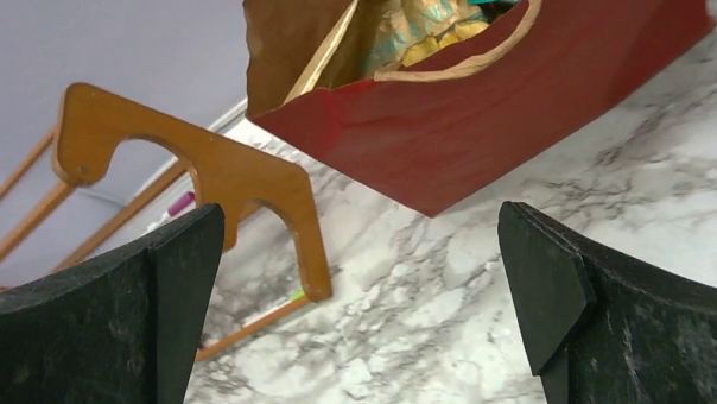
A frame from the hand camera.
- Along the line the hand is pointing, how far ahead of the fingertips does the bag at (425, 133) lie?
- roughly 0.135 metres
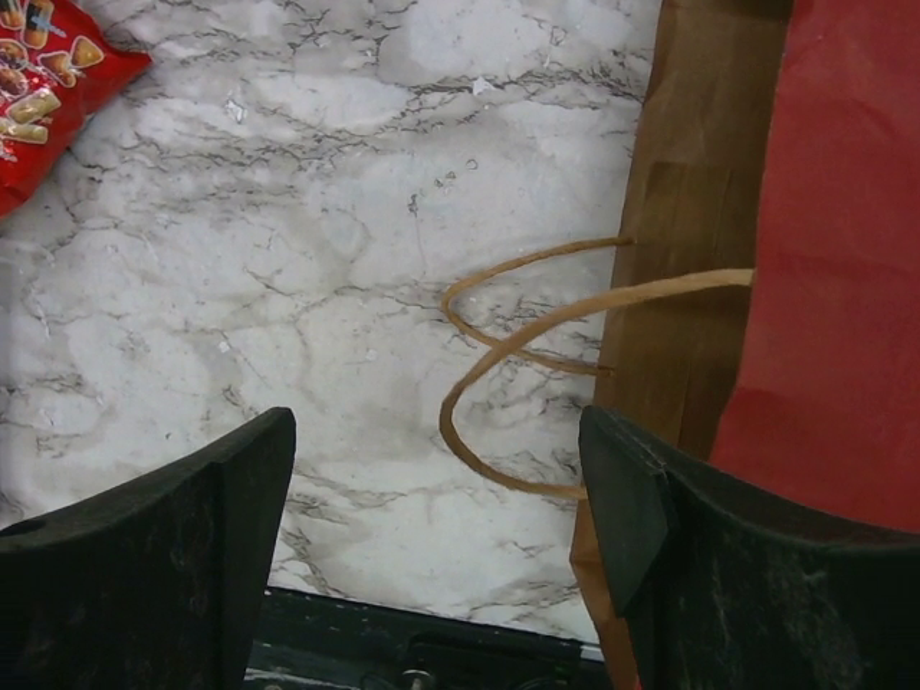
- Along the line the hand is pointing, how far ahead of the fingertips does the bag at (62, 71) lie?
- roughly 0.170 metres
